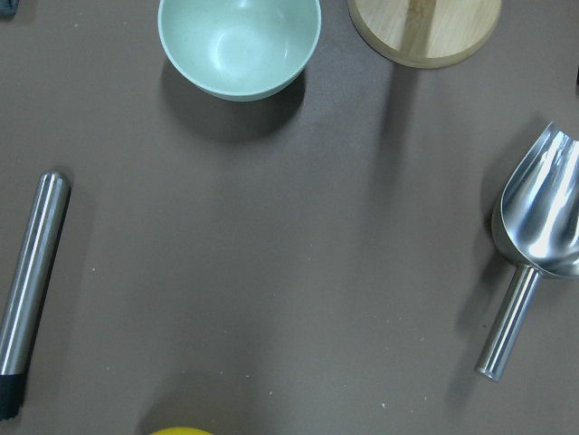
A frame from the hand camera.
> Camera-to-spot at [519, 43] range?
40.5 cm or so.
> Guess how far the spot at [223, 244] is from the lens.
37.5 cm from the camera.
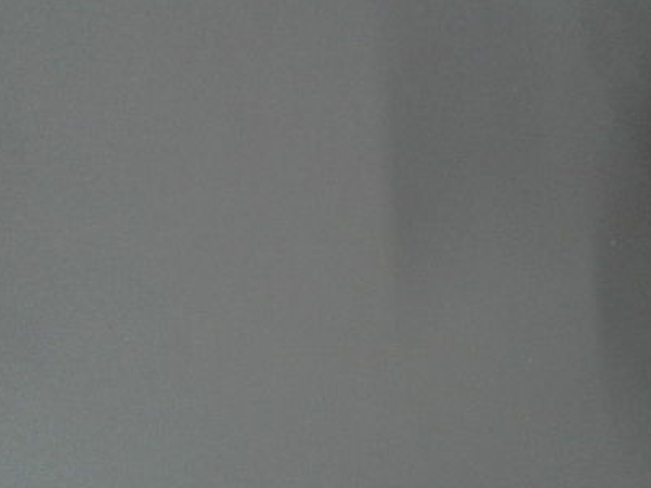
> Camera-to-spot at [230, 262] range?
27.8 cm or so.
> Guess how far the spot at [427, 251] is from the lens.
28.5 cm from the camera.
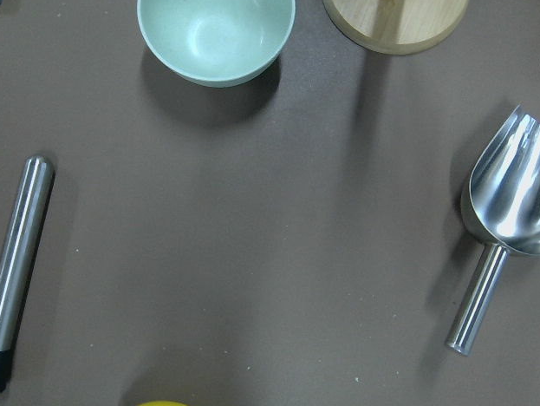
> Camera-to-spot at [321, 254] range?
37.1 cm or so.
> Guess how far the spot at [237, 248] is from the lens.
37.1 cm from the camera.
